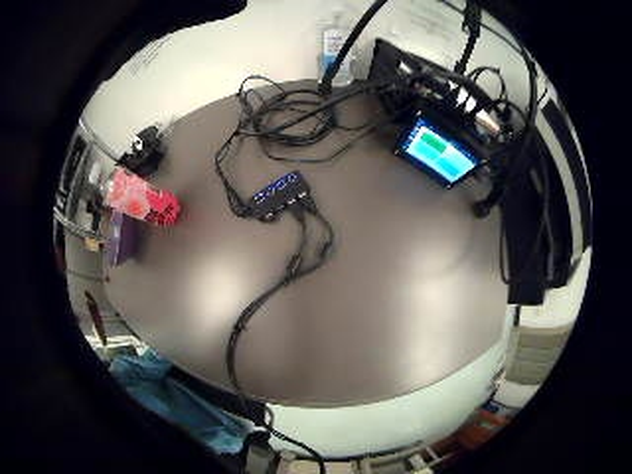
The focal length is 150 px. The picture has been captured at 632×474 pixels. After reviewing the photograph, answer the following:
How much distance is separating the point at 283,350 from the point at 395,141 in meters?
0.407

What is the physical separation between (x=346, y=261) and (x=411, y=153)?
207 millimetres

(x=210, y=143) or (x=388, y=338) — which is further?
(x=210, y=143)

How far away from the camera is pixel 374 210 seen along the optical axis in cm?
21.5

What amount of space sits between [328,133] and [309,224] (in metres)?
0.179

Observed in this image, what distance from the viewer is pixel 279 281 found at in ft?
0.636

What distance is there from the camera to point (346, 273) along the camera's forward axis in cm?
19.7

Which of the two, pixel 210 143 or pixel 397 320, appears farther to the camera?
pixel 210 143

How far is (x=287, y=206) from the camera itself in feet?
0.695

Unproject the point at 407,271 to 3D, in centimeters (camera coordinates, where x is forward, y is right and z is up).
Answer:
(19.1, 12.5, -6.2)

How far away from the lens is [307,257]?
0.207 m

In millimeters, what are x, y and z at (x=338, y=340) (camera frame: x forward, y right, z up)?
(174, 25, -155)

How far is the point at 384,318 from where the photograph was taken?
177 mm

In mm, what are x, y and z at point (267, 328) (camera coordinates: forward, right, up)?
(182, -77, -146)

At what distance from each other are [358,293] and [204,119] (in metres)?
0.593

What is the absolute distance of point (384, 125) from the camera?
0.805 feet

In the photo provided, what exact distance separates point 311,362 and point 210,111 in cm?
66.9

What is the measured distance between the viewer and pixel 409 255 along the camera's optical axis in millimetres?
196

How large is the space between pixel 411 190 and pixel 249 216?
264mm

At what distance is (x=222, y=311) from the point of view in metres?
0.189

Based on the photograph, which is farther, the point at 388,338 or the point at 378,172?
the point at 378,172
